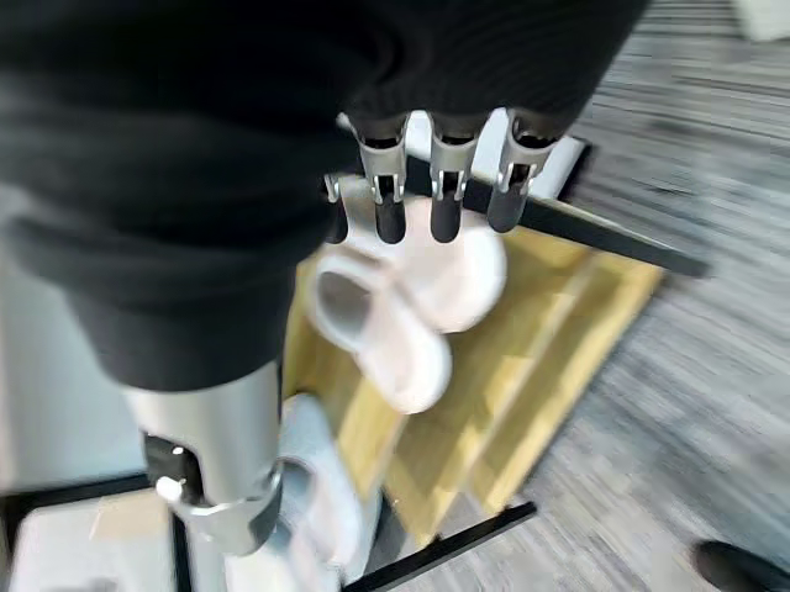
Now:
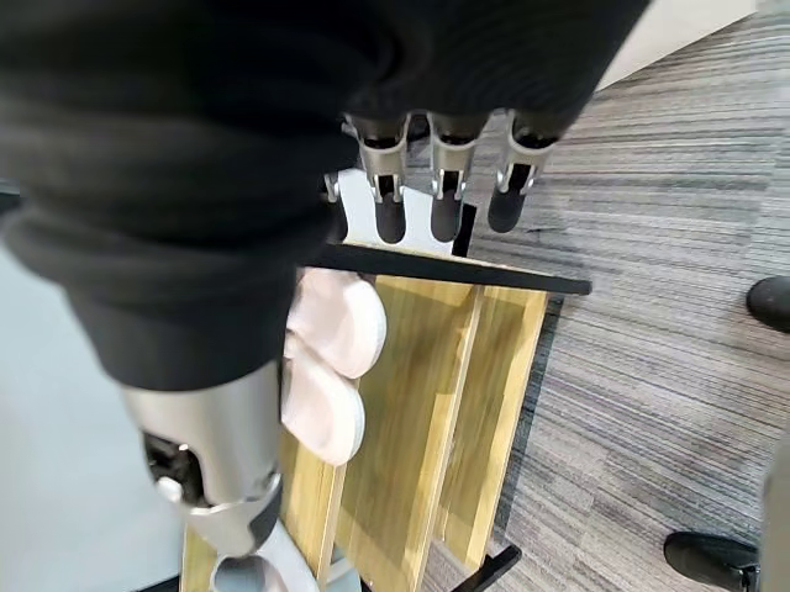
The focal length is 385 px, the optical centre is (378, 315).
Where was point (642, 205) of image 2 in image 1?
out of view
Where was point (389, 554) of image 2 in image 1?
[419, 483]
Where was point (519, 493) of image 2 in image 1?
[553, 459]
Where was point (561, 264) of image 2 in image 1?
[683, 237]
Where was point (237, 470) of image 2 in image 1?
on the gripper
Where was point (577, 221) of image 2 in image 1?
[717, 189]
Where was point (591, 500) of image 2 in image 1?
[629, 485]
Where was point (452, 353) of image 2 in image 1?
[534, 317]
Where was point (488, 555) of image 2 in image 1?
[507, 506]
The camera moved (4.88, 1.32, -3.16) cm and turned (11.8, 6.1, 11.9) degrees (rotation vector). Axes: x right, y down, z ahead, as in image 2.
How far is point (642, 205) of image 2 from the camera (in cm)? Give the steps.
Match in image 1: out of view, so can't triangulate
Depth by eye: about 57.3 cm
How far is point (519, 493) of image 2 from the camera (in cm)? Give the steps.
Match in image 1: (553, 459)
Lens distortion: small
Without the rotation = (553, 459) rotated by (-11.8, -6.1, -11.9) degrees = (554, 509)
Parallax in x = 554 - 519 = 35 px
Pixels from centre = 554 - 378 = 176 px
Depth = (focal length * move right - pixels from centre * move ahead) / parallax = (385 * 4.88 - 176 * (-3.16)) / 35 = (1878.8 - (-556.16)) / 35 = 2434.96 / 35 = 69.6 cm
